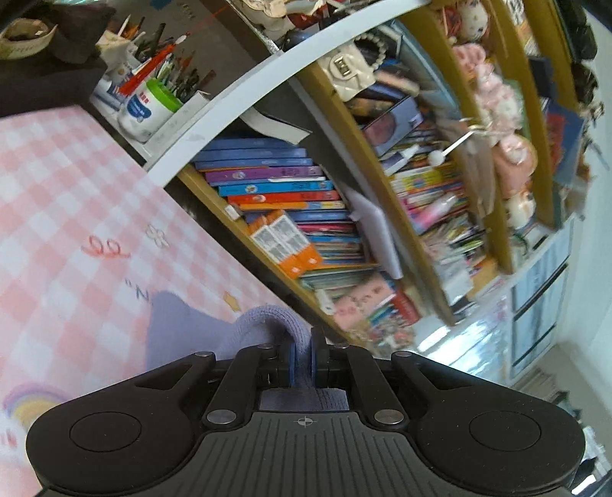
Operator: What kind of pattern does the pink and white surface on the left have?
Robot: It has a pink and white checked pattern with small drawings scattered over it.
Operator: What's the z-distance of the point located at (149, 107) from the camera, in centimeters? Format: JSON
Robot: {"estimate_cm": 39}
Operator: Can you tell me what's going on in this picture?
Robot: A tilted view over a black gripper shows a lavender cloth on a pink checked surface, with crowded shelves of books, soft toys and other items behind it.
Operator: which is deeper the point at (511, 263) or the point at (408, 75)
Format: JSON
Robot: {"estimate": "point at (511, 263)"}
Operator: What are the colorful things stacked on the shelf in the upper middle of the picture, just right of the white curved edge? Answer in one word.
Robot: Books
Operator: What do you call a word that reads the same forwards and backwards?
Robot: It is called a palindrome.
Operator: Quick one: the point at (201, 146) nearer the lens than the point at (443, 333)? Format: JSON
Robot: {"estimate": true}
